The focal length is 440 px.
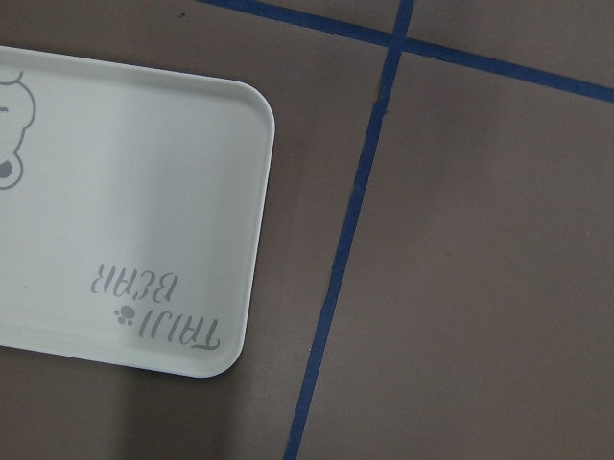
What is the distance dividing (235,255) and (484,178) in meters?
0.196

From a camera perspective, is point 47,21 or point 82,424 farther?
point 82,424

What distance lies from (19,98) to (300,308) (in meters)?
0.265

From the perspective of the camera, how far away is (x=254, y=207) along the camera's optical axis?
1.100 ft

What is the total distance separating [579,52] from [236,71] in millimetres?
254

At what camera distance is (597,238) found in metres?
0.338

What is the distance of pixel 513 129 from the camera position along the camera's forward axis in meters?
0.330

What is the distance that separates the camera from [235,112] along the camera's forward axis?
32.9 cm

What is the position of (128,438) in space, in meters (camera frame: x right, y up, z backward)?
(-0.144, -0.168, -0.353)

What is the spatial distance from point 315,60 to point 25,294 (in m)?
0.286

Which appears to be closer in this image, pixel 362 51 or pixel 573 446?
pixel 362 51

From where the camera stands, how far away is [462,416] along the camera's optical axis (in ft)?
1.141

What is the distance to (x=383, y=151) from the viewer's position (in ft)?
1.091

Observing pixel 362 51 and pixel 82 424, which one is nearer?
pixel 362 51

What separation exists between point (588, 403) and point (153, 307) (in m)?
0.349

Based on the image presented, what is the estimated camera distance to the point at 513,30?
1.066 feet

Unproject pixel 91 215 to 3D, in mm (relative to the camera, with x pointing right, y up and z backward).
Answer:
(-165, 10, -338)

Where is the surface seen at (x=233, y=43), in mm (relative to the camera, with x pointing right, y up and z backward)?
(-55, 137, -328)

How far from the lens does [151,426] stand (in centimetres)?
35.2

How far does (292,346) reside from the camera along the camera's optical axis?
0.344m
